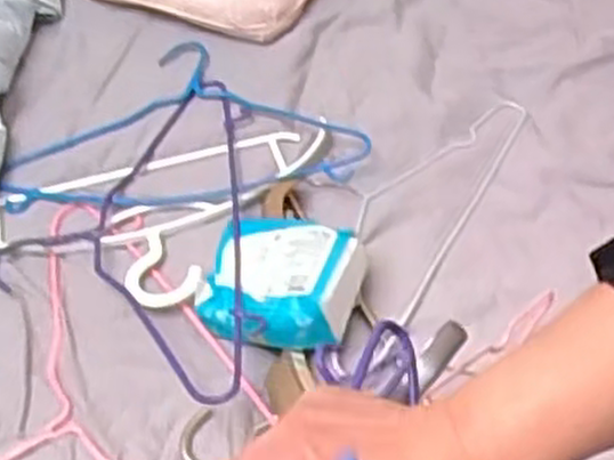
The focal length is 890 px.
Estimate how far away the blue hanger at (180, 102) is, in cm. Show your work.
Edge pixels: (0, 183), (370, 142)
Physical size: about 39.5 cm
Apparent size = sqrt((370 - 0)^2 + (183 - 142)^2) = 372 px
Distance = focal length * physical size / apparent size = 890 * 39.5 / 372 = 94.5 cm
